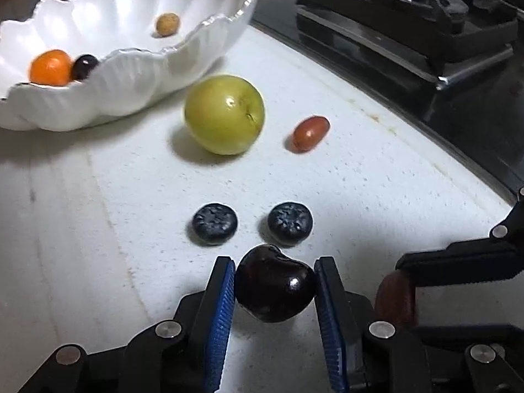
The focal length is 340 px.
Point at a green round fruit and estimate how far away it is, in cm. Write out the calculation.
Location: (224, 113)
Edge pixels: (184, 104), (263, 125)
Size in the image = √((263 − 184)² + (125 − 104)²) = 82 px
Physical size ≈ 4.7 cm
Distance = focal length × physical size / size in the image = 340 × 4.7 / 82 = 19.5 cm
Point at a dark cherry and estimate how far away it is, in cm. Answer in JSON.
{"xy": [274, 295], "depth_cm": 10.9}
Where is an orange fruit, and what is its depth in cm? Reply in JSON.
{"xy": [51, 67], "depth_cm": 23.8}
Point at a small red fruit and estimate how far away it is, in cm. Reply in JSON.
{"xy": [310, 134], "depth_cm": 20.6}
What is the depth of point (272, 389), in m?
0.12
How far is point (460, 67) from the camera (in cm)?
26.7
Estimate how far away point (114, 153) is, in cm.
21.4
